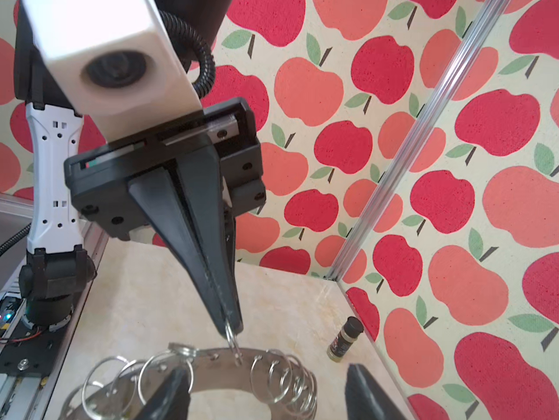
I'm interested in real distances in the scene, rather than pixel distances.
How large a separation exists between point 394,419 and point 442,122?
0.922m

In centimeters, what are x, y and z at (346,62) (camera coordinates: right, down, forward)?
(16.4, -34.1, 74.0)

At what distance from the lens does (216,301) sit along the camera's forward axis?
0.415ft

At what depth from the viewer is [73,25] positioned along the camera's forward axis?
77 millimetres

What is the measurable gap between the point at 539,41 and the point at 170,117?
0.871m

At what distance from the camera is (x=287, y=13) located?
25.73 inches

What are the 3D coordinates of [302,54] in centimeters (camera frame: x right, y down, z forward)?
(5.3, -34.3, 70.2)

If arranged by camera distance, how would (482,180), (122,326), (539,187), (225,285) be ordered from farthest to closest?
(482,180)
(539,187)
(122,326)
(225,285)

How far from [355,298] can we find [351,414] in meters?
0.933

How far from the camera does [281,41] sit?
67.7cm

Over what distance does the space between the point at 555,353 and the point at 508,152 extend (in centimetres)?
38.4

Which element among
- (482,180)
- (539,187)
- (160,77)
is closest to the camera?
(160,77)

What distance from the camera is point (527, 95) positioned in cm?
67.1

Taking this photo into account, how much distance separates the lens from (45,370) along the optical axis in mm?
416

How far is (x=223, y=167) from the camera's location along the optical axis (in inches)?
6.88

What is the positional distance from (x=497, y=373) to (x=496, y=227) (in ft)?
0.908

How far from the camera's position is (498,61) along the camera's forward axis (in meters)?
0.744

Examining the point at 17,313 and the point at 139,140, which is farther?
the point at 17,313

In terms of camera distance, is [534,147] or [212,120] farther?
[534,147]

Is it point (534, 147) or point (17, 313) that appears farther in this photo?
point (534, 147)

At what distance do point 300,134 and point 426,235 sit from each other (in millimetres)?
421

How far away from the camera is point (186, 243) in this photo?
5.15 inches

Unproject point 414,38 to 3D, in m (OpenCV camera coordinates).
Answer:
(0.337, -0.402, 0.760)
